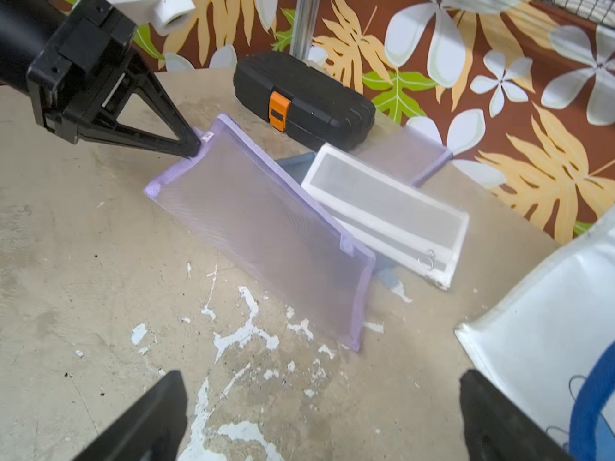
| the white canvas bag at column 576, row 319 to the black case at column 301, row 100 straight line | 421 mm |
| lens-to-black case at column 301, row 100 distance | 487 mm |
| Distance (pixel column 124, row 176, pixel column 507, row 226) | 575 mm |
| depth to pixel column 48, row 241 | 323 mm |
